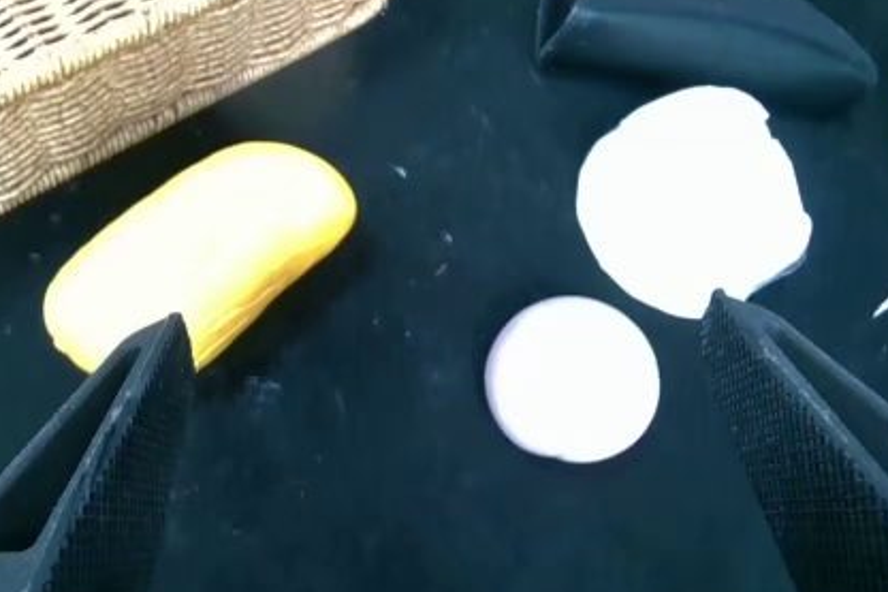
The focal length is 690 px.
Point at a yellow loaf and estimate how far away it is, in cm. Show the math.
Position in the image: (216, 242)
Edges: (79, 367), (308, 155)
Apparent size = sqrt((308 - 79)^2 + (367 - 155)^2) = 312 px
True size ≈ 11.1 cm
Distance = focal length * true size / apparent size = 690 * 11.1 / 312 = 24.5 cm
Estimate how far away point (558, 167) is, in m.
0.333
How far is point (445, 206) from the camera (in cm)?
31.4
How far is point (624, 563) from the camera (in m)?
0.290
